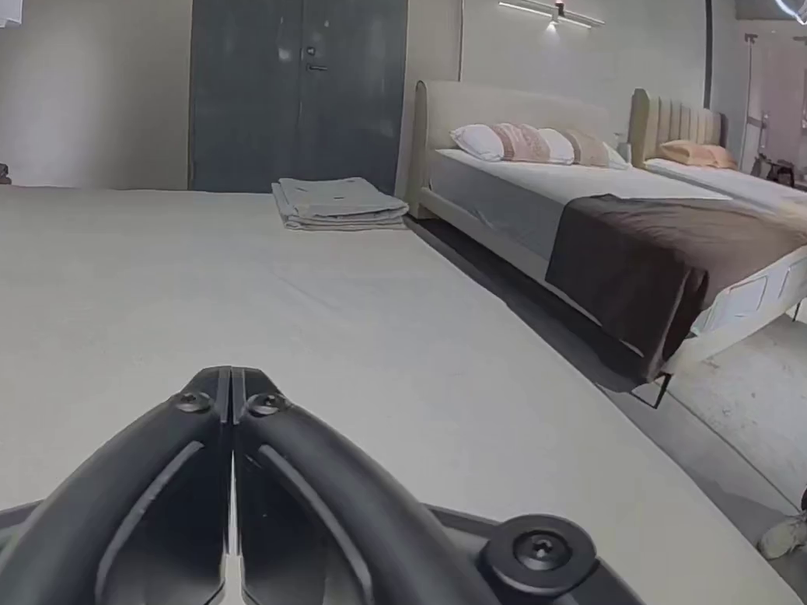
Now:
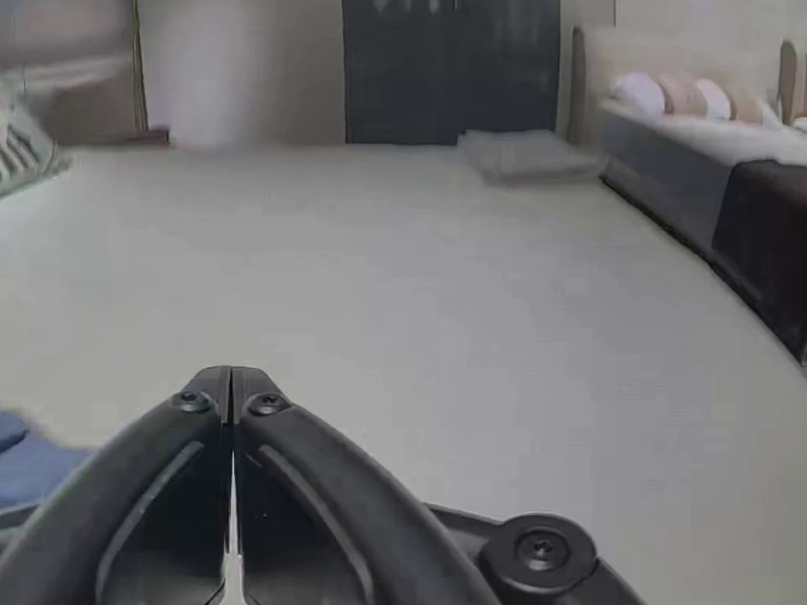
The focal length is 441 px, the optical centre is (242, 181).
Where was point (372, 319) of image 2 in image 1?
[124, 349]
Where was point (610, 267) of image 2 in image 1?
[389, 305]
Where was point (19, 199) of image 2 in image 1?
out of view
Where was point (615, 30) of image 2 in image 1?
[458, 84]
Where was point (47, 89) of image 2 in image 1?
out of view
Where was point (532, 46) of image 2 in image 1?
[376, 98]
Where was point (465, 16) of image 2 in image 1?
[310, 68]
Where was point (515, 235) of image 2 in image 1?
[296, 275]
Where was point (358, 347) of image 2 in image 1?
[102, 374]
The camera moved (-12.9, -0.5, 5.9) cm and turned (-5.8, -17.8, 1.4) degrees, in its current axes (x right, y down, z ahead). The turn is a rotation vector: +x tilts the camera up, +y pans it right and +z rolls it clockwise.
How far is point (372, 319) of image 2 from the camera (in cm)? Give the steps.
In image 1: (124, 349)
Lens distortion: too large to triangulate
Depth ≈ 48.7 cm
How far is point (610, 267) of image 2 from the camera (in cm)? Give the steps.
In image 1: (389, 305)
Lens distortion: too large to triangulate
Depth ≈ 50.6 cm
